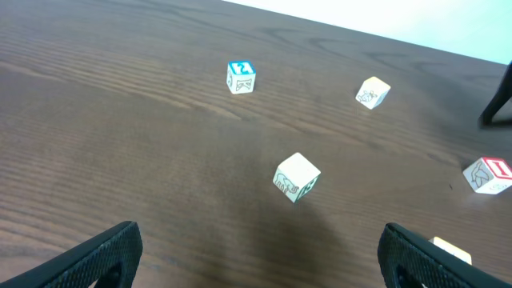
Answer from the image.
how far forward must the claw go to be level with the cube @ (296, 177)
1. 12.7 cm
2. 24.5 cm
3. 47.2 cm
1. 12.7 cm
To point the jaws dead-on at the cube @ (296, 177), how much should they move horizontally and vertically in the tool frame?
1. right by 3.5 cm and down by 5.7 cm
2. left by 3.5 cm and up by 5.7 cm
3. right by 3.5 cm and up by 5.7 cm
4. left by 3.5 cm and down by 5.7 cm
1. right by 3.5 cm and down by 5.7 cm
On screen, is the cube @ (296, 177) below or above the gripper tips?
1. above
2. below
1. above
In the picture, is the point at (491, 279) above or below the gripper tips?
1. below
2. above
1. below
